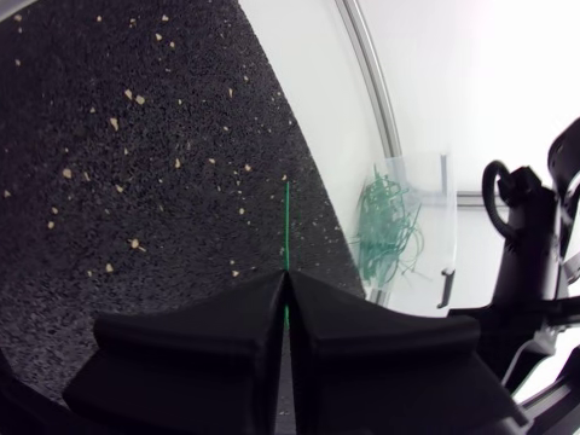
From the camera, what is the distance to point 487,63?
0.406 metres

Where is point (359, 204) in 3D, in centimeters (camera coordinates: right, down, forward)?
(12.5, -2.2, 48.4)

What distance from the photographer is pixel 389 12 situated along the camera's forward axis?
0.425 m

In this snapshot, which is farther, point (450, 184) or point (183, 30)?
point (450, 184)

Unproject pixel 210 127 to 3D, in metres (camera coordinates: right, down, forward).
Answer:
(-0.057, -0.065, 0.186)

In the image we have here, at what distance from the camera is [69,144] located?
0.103m

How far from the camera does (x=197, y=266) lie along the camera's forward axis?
18.1 centimetres

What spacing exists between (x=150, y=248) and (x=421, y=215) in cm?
37.5

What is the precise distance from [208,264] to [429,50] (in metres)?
0.590

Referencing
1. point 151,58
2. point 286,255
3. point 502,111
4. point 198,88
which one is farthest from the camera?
point 502,111

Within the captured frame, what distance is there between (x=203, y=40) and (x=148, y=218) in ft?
0.449

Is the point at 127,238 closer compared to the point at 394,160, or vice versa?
the point at 127,238

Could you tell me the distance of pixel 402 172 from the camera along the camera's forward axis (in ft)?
1.594

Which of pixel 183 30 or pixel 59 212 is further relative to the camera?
pixel 183 30

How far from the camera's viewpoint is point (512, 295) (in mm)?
141

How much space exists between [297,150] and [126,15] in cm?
21.2

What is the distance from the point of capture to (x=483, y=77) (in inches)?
17.10

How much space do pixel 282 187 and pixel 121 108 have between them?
16.7cm

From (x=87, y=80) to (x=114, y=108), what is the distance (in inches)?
0.95

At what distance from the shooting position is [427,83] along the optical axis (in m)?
0.517

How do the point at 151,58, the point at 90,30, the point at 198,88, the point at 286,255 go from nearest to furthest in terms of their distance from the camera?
the point at 90,30, the point at 151,58, the point at 198,88, the point at 286,255

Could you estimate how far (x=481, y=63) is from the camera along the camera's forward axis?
414 millimetres

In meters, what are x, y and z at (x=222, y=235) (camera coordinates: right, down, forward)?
(-0.050, 0.013, 0.201)
